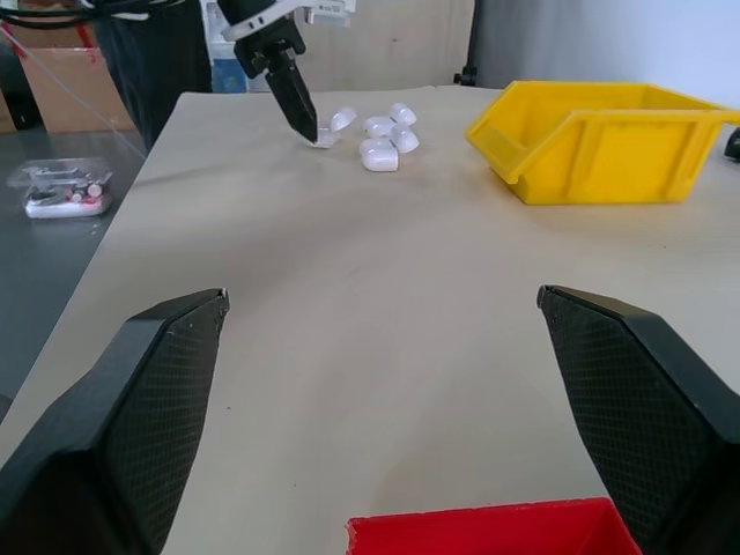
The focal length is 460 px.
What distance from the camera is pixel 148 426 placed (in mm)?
64

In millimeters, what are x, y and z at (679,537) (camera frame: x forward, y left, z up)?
(61, -42, -35)

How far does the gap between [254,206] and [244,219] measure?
0.081 feet

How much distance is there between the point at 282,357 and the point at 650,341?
0.175 meters

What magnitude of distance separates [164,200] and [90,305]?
0.457 ft

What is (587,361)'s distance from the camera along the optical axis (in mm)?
83

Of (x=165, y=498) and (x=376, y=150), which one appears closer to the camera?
(x=165, y=498)

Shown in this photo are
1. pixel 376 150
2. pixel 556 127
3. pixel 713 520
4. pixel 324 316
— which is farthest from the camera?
pixel 376 150

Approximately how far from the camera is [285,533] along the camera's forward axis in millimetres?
149

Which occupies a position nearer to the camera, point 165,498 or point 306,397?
point 165,498

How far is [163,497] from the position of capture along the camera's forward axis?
2.62 inches

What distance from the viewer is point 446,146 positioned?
51.5 centimetres

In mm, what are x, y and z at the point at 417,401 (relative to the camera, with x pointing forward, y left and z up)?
(199, -23, -55)

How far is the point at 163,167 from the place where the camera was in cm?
42.8

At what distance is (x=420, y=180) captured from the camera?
424 millimetres

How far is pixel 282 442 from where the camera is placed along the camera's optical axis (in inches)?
7.06

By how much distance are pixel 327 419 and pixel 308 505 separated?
0.127 ft

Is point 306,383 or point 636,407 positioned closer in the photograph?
point 636,407

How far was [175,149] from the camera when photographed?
47.1 centimetres

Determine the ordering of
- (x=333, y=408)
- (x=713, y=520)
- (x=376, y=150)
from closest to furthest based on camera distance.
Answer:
(x=713, y=520)
(x=333, y=408)
(x=376, y=150)

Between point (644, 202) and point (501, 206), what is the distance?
129 millimetres

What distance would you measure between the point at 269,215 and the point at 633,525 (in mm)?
317

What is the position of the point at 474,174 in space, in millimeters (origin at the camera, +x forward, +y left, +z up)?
(446, -108, 100)
